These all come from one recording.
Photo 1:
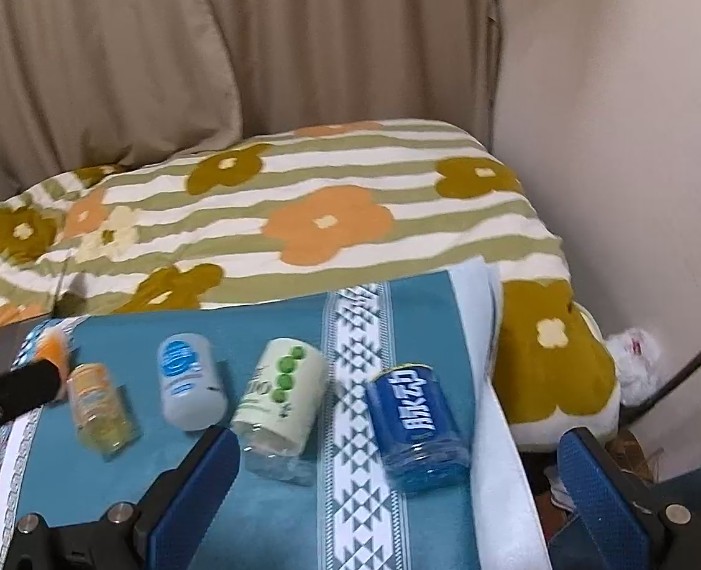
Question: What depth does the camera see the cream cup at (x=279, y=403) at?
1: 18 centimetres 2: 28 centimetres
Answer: 2

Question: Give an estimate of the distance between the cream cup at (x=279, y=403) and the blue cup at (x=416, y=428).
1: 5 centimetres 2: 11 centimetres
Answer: 2

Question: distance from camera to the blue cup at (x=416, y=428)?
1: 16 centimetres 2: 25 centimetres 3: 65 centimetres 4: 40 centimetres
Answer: 2

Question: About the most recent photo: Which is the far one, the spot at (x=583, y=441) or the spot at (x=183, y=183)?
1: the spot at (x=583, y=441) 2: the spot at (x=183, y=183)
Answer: 2

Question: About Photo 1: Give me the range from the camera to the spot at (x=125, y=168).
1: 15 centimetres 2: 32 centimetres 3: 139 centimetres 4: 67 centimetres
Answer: 3

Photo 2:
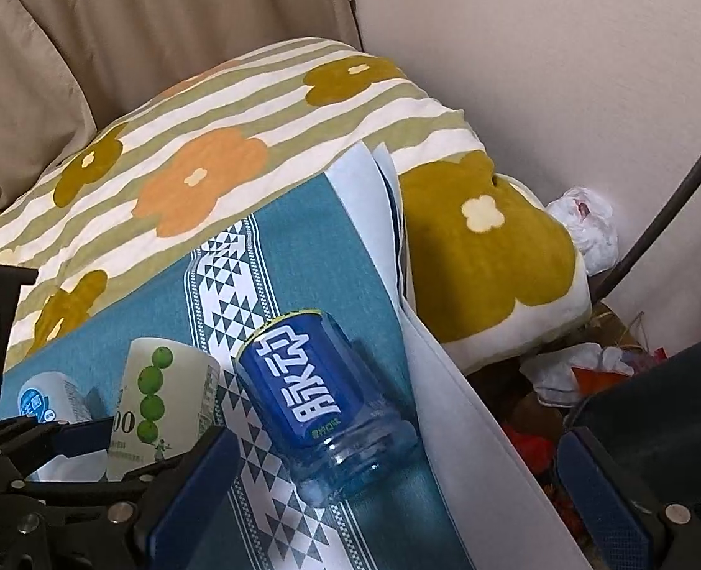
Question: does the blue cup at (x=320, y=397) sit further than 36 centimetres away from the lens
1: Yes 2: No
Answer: 2

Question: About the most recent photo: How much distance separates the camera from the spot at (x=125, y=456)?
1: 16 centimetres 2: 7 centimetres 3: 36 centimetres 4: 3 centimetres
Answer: 1

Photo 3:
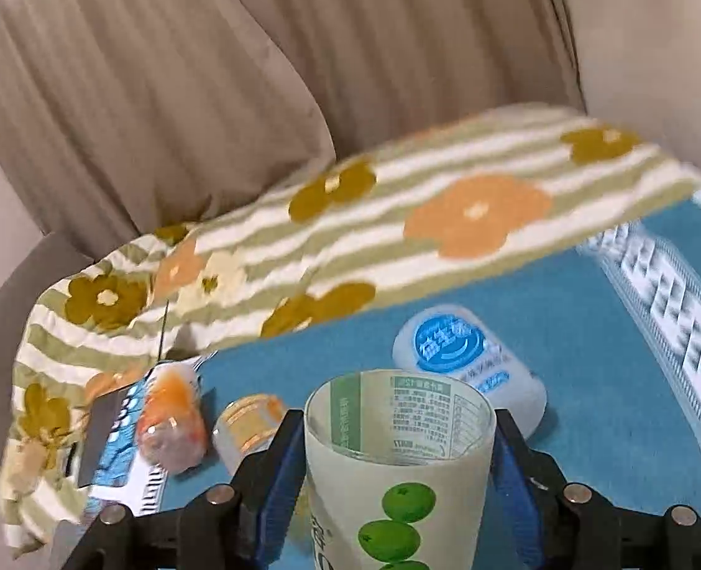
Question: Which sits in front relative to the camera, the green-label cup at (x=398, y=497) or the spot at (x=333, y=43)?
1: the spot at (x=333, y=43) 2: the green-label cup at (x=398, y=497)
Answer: 2

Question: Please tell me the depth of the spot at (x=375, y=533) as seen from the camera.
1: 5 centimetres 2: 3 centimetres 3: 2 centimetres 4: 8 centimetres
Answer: 4

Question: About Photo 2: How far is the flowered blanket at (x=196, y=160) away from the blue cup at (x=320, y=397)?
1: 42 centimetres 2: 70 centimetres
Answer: 2

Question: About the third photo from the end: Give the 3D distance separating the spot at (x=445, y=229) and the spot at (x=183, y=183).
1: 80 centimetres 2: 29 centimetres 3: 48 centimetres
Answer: 1

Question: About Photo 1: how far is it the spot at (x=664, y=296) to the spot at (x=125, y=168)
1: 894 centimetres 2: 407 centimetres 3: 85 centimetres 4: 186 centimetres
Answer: 4

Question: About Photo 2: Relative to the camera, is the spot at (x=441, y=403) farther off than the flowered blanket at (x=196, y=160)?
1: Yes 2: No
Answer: 2

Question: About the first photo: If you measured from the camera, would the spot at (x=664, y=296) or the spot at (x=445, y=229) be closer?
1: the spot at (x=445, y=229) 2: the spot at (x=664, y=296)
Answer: 2

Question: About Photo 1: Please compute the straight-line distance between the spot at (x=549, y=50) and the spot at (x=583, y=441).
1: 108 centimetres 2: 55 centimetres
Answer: 1

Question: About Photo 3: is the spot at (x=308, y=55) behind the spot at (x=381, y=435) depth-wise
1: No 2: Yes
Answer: 2

